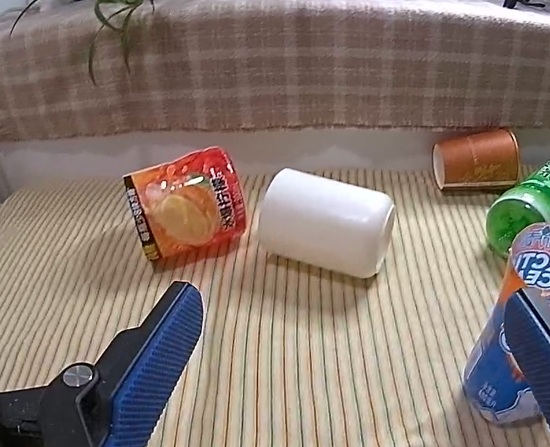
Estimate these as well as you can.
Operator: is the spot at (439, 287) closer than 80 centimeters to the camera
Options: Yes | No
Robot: Yes
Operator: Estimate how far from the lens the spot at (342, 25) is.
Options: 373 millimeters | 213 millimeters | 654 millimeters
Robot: 373 millimeters
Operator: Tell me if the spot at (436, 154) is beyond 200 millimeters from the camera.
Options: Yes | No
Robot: Yes
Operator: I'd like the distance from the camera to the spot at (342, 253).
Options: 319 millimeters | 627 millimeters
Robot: 319 millimeters
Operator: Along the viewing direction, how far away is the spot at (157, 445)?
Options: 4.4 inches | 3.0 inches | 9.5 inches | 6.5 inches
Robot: 9.5 inches
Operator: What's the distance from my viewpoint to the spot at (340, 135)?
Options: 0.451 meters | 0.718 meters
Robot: 0.451 meters
